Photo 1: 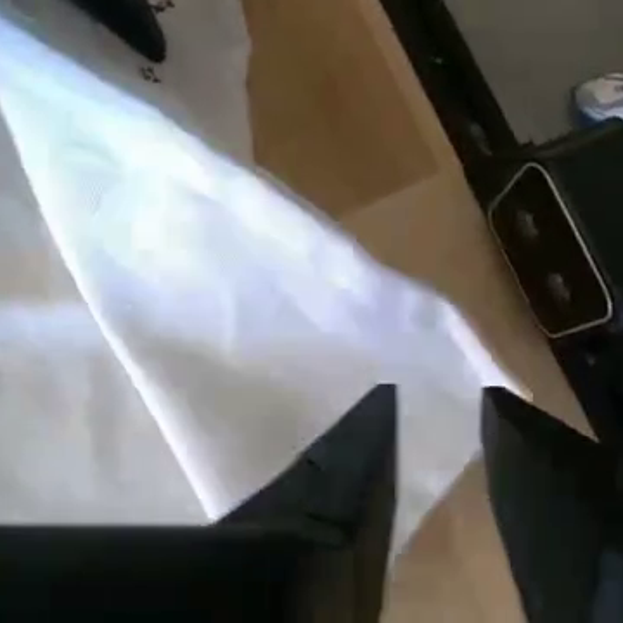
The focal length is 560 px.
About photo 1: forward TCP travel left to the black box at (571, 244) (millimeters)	29
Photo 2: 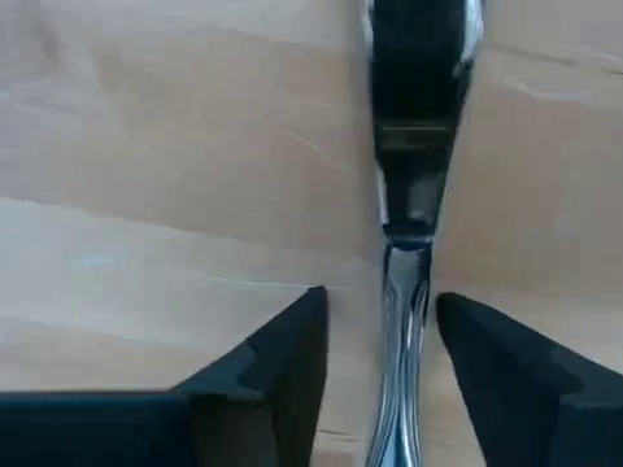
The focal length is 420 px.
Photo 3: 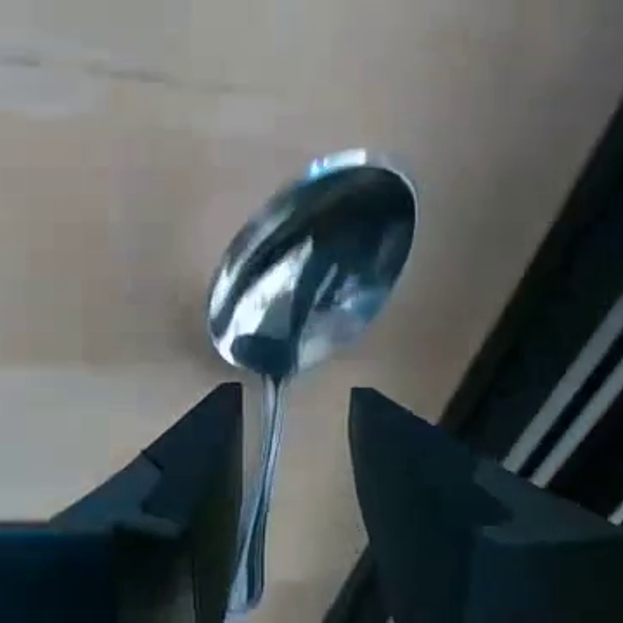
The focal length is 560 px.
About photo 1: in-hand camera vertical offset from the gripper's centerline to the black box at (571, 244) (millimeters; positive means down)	-27
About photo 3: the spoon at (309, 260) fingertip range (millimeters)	29
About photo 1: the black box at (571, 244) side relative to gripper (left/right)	right
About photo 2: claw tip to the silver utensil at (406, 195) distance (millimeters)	36
